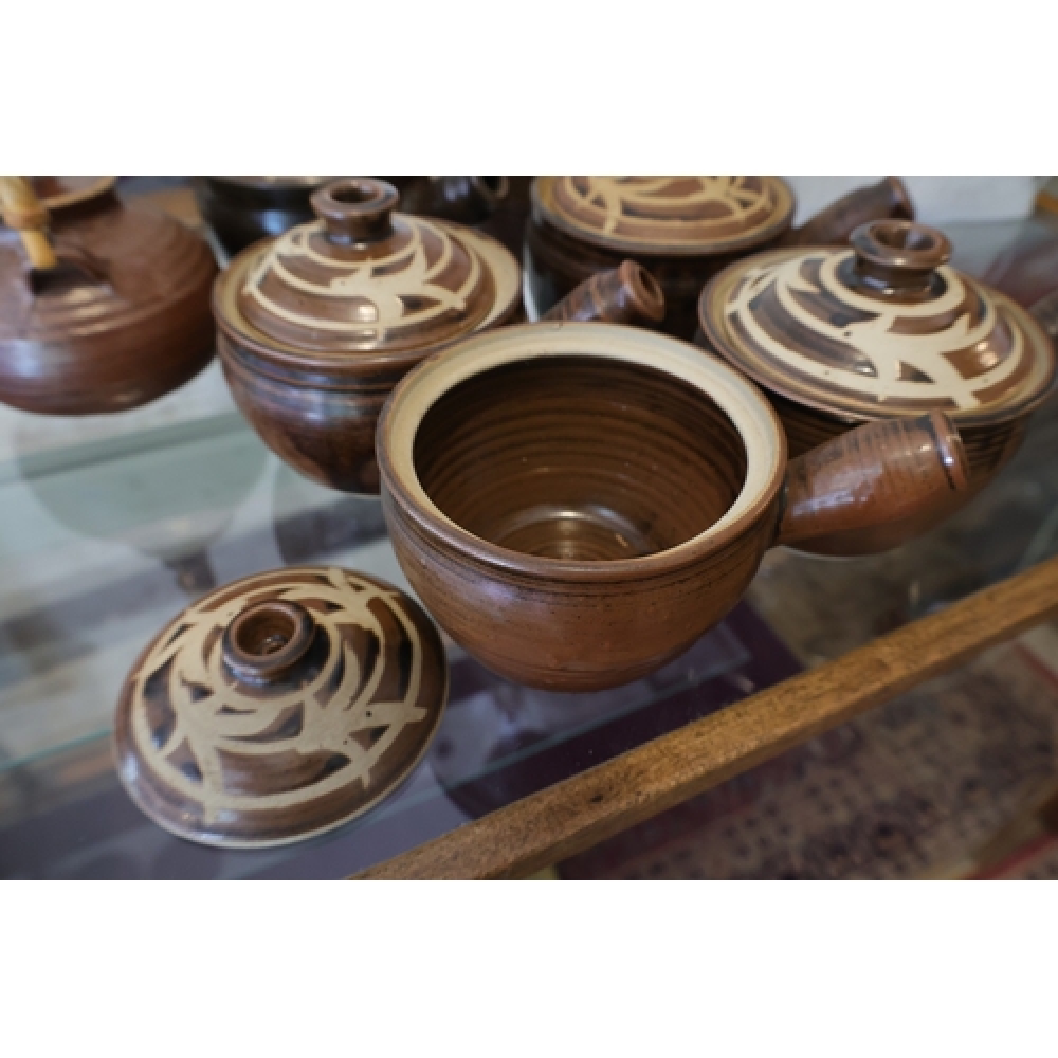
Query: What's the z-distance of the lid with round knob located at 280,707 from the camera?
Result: Around 38.5 cm.
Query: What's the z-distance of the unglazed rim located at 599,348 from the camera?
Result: Around 40.4 cm.
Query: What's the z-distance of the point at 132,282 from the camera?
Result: Around 46.5 cm.
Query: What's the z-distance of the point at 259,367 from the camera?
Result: Around 41.9 cm.
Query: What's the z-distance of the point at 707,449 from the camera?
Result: Around 40.2 cm.
